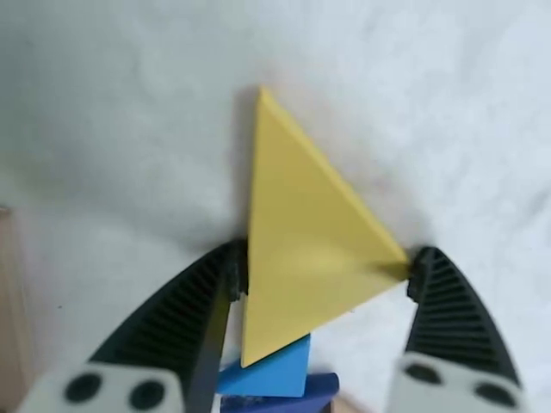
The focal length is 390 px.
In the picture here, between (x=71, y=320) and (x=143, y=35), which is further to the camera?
(x=71, y=320)

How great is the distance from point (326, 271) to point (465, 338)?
0.144ft

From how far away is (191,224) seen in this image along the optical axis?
115mm

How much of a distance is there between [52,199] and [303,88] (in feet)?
0.253

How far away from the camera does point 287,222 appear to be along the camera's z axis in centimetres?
11.4

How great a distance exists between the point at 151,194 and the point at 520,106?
0.331ft

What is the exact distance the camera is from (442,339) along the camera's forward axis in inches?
3.50

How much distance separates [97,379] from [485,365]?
0.256ft

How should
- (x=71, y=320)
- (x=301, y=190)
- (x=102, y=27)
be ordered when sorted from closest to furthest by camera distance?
(x=102, y=27), (x=301, y=190), (x=71, y=320)

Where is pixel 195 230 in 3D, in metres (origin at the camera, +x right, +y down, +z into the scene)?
(-0.027, 0.007, 0.116)

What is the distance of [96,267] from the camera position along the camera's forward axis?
4.85 inches

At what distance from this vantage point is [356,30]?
9.0cm

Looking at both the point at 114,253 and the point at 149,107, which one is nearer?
the point at 149,107

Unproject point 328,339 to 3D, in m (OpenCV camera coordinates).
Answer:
(0.016, 0.049, 0.142)

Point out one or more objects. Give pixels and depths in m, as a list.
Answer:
- yellow triangle (302, 249): 0.118 m

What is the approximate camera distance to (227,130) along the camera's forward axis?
101 mm

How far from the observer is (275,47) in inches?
3.59

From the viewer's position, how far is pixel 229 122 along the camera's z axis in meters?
0.100
